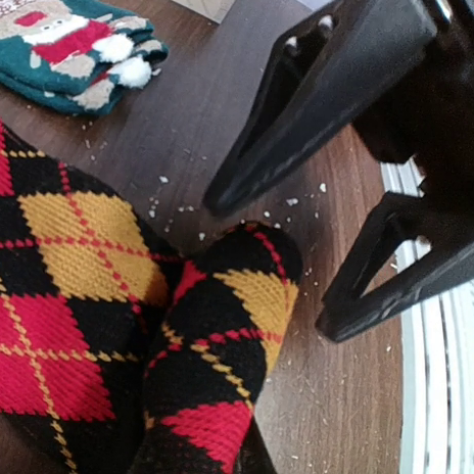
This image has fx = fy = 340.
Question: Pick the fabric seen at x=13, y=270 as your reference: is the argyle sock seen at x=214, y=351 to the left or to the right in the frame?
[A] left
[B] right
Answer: [B]

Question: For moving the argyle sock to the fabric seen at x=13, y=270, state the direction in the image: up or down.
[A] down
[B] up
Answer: [B]

